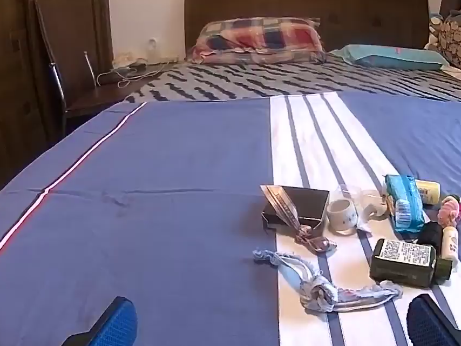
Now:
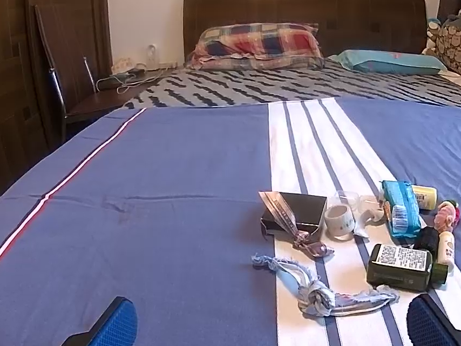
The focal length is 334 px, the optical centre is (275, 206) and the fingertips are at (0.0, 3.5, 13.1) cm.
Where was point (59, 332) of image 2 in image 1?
[58, 330]
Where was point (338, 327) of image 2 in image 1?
[340, 323]
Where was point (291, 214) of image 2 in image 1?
[293, 208]
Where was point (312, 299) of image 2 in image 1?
[314, 294]
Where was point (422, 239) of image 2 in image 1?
[426, 234]
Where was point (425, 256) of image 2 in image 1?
[428, 251]
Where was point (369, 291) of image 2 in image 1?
[372, 287]
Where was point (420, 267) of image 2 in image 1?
[424, 263]
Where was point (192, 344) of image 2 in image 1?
[195, 340]
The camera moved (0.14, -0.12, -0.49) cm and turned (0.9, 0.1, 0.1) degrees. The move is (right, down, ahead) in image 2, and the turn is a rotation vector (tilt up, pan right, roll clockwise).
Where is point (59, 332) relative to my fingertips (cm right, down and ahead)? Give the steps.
Same point in image 1: (58, 330)
Lens distortion: too large to triangulate
Depth by eye ~ 26.2 cm
Right of the camera ~ -21.4 cm
Down from the camera ~ 12.5 cm
Offset = (right, down, depth) - fingertips = (-21.4, 12.5, 26.2) - (0.0, 3.5, 13.1) = (-21.4, 9.0, 13.1) cm
Is that point where the fingertips would close? no
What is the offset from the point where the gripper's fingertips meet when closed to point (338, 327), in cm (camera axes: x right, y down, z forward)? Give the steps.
Same point in image 1: (340, 323)
Lens distortion: small
Without the rotation = (340, 323) rotated by (-0.9, -0.1, -0.1) degrees = (340, 329)
Shift in x = 340 - 338 = 2 px, too small to triangulate
Depth by eye ~ 27.8 cm
Right of the camera ~ 5.6 cm
Down from the camera ~ 10.7 cm
Offset = (right, down, depth) - fingertips = (5.6, 10.7, 27.8) - (0.0, 3.5, 13.1) = (5.6, 7.2, 14.7) cm
Is that point where the fingertips would close? no
